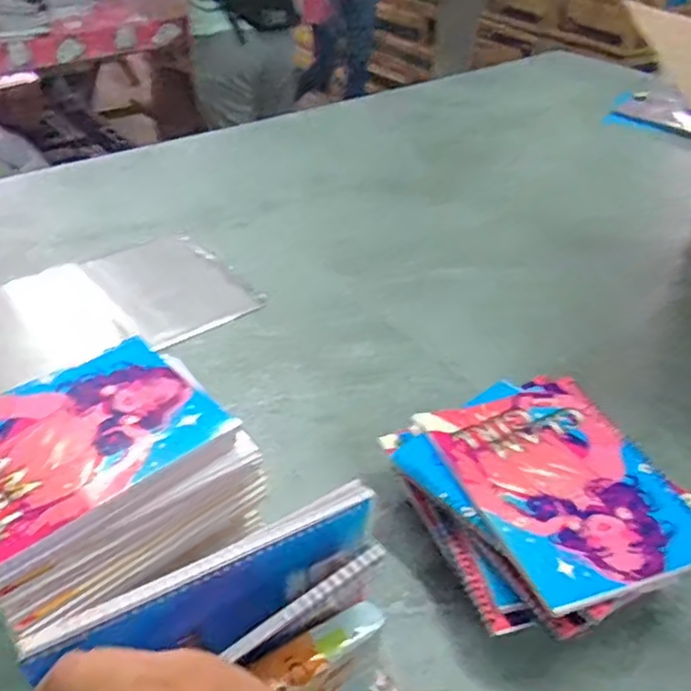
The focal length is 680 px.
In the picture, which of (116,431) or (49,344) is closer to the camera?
(116,431)

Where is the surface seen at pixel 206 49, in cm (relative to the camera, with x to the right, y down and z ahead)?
(-44.6, -94.4, 218.9)

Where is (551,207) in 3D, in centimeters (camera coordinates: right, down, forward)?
(36.8, -24.7, 123.7)

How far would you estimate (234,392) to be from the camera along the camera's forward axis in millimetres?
758

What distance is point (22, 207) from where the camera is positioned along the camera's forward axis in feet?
3.731

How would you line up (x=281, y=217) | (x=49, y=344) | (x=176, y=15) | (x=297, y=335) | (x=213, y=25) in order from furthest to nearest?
(x=176, y=15), (x=213, y=25), (x=281, y=217), (x=49, y=344), (x=297, y=335)

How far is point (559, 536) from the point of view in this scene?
502 millimetres

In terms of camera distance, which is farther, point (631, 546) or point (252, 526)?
point (252, 526)

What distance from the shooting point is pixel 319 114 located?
1.354 meters

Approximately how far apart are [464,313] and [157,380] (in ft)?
1.523

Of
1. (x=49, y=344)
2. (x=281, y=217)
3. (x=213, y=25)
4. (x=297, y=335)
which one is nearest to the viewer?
(x=297, y=335)

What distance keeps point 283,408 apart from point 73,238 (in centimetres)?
62.4

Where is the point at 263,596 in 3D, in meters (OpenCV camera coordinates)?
(-0.048, 0.147, 0.398)

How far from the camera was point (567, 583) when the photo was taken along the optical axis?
1.538 feet

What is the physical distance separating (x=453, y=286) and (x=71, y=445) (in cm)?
57.2

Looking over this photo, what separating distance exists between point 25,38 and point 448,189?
4.837ft

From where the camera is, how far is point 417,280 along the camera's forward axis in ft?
3.032

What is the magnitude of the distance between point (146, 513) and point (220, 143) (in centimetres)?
90.4

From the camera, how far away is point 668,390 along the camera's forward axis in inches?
32.36

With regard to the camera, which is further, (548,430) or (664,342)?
(664,342)

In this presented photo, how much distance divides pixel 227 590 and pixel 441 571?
0.234 m

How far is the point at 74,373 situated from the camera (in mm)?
532

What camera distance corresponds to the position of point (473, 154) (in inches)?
50.09
